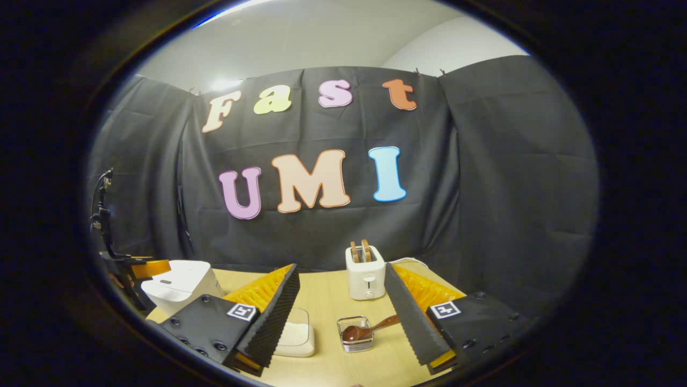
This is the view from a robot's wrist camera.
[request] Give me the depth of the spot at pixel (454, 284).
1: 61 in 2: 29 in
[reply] 2
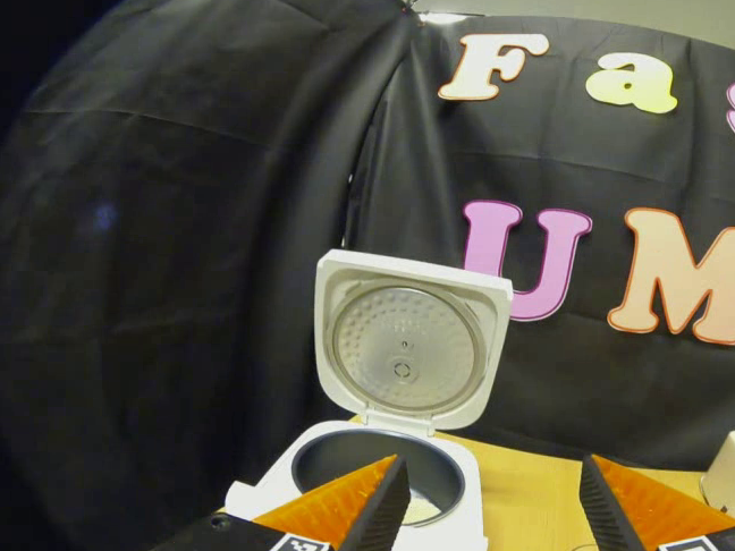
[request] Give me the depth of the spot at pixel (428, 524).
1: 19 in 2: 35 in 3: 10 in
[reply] 3
